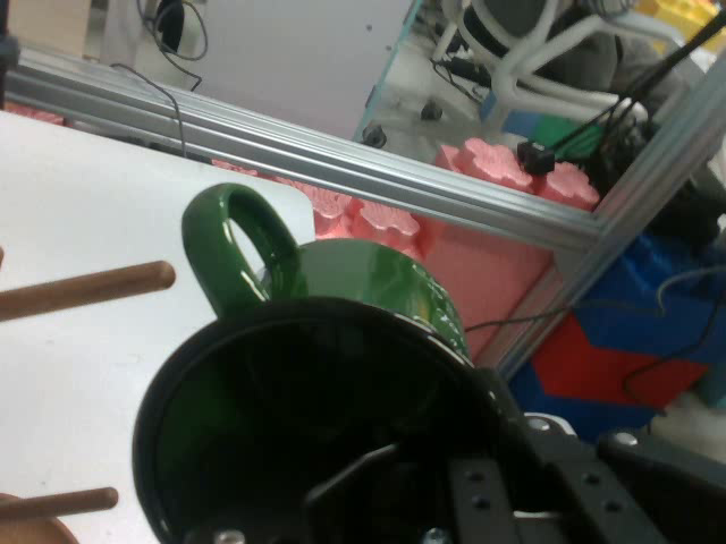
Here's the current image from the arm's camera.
Can you measure the point at [187, 19] to the spot at pixel [532, 47] (centimetres)? Answer: 81cm.
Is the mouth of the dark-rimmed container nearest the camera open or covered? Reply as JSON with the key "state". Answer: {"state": "open"}
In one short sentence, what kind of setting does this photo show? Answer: It shows a white tabletop beside a metal frame in a cluttered indoor workspace.
distance from camera to the point at [503, 130] (centimetres)? Answer: 236cm.
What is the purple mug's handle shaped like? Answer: The mug is green, not purple; its handle is a curved loop.
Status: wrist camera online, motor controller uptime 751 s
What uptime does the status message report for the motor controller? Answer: 751 s
camera to the point at [615, 94] distance pls
In centimetres, please. Answer: 186cm.
Please verify whether the lens is less than 390cm from the spot at pixel [532, 47]. Reply YES or NO. Answer: YES.
